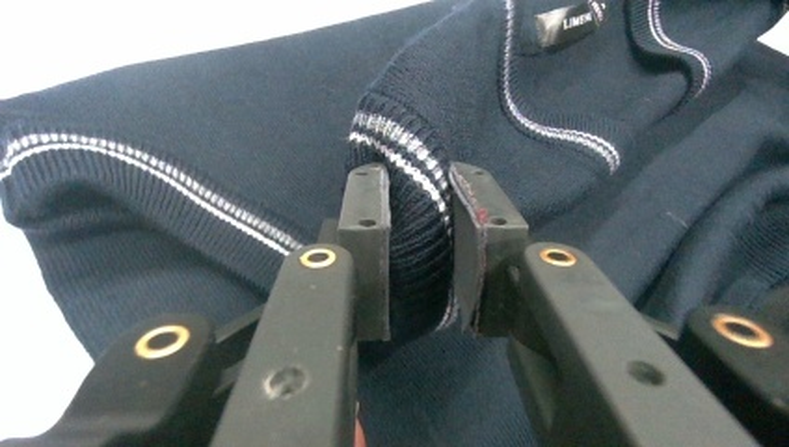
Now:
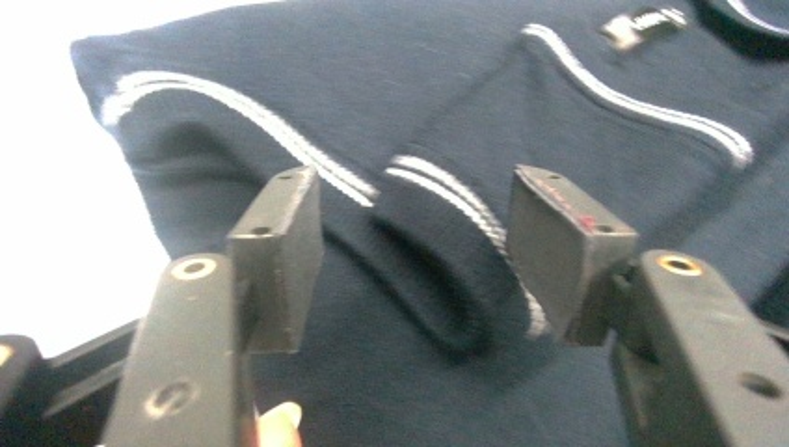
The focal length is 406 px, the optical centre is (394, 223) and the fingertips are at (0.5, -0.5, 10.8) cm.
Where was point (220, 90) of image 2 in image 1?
[115, 146]
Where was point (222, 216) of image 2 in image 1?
[121, 266]
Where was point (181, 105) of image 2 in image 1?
[72, 163]
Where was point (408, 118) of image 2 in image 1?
[312, 157]
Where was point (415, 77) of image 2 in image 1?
[319, 117]
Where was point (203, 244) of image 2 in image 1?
[102, 295]
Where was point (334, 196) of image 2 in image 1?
[236, 237]
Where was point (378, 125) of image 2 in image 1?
[282, 167]
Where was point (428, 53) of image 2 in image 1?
[332, 94]
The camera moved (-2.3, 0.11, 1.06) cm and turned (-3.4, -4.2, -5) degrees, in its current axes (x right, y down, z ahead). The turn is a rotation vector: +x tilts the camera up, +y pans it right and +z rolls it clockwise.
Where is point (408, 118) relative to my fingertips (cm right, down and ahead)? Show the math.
In image 1: (312, 157)
Lens distortion: small
With the camera's turn undone = (312, 157) rotated by (3.4, 4.2, 5) degrees = (349, 127)
Shift in x = 349 - 408 = -59 px
Pixels from centre = 349 - 394 = -45 px
Depth = (focal length · move right - pixels from centre · move ahead) / shift = (406 · (-2.3) - (-45) · 1.06) / (-59) = (-933.8 - (-47.7)) / (-59) = -886.1 / (-59) = 15.0 cm
Right of the camera = (x - centre x) · depth / focal length = (408 - 394) · 15.0 / 406 = 0.5 cm
Down from the camera = (y - centre y) · depth / focal length = (118 - 223) · 15.0 / 406 = -3.9 cm
Offset = (right, down, depth) - fingertips = (0.5, -3.9, 15.0) - (0.5, -0.5, 10.8) = (0.0, -3.4, 4.2) cm
Between the fingers? no
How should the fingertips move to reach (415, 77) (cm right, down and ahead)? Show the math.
In image 1: (319, 117)
Lens distortion: small
With the camera's turn undone = (319, 117) rotated by (3.4, 4.2, 5) degrees = (359, 87)
Shift in x = 359 - 415 = -56 px
Pixels from centre = 359 - 394 = -35 px
Depth = (focal length · move right - pixels from centre · move ahead) / shift = (406 · (-2.3) - (-35) · 1.06) / (-56) = (-933.8 - (-37.1)) / (-56) = -896.7 / (-56) = 16.0 cm
Right of the camera = (x - centre x) · depth / focal length = (415 - 394) · 16.0 / 406 = 0.8 cm
Down from the camera = (y - centre y) · depth / focal length = (77 - 223) · 16.0 / 406 = -5.8 cm
Offset = (right, down, depth) - fingertips = (0.8, -5.8, 16.0) - (0.5, -0.5, 10.8) = (0.3, -5.3, 5.2) cm
Between the fingers? no
